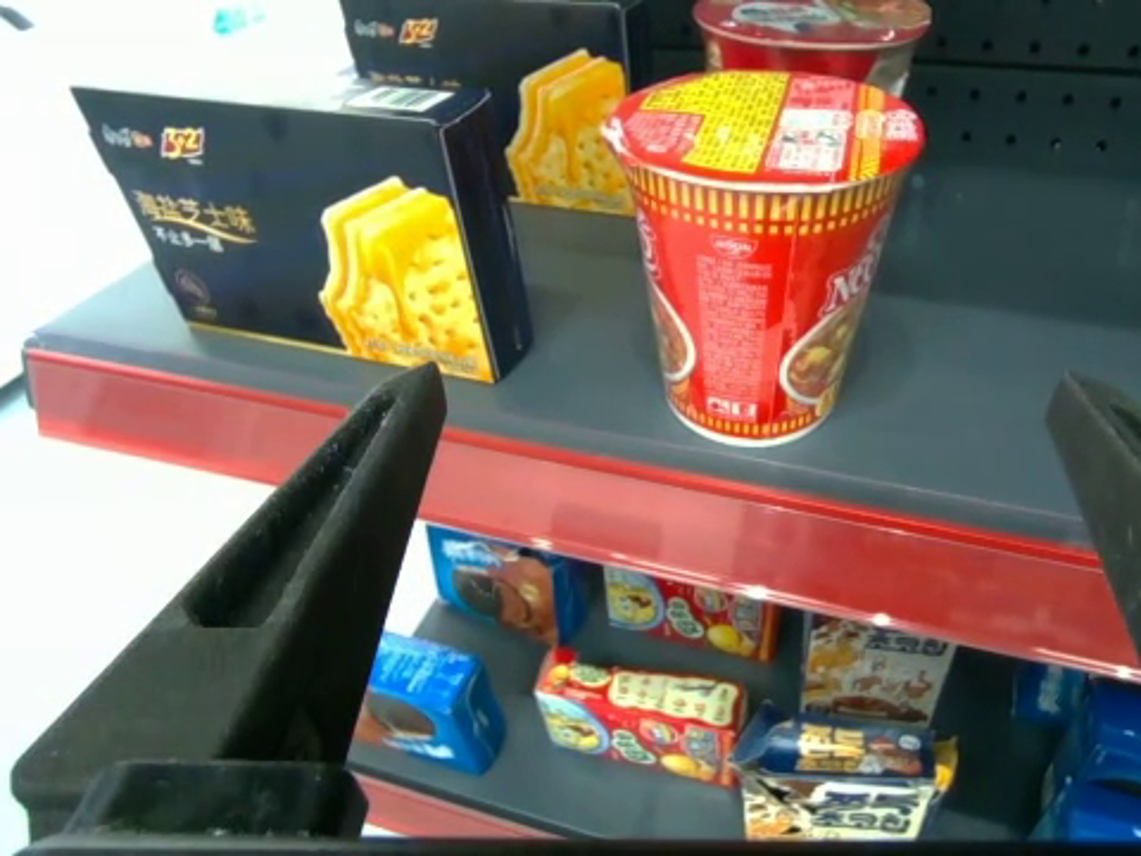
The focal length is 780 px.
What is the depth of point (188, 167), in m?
0.270
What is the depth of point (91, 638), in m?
1.335
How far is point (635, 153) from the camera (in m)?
0.209
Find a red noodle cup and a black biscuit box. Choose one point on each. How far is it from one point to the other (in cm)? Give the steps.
Red noodle cup: pixel (766, 155), depth ≈ 20.6 cm
Black biscuit box: pixel (317, 203), depth ≈ 26.4 cm
Gap across the image ≈ 14.7 cm
Depth gap = 26.4 - 20.6 = 5.8 cm
Straight-line distance = sqrt(gap across the image^2 + depth gap^2) = sqrt(14.7^2 + 5.8^2) = 15.8 cm
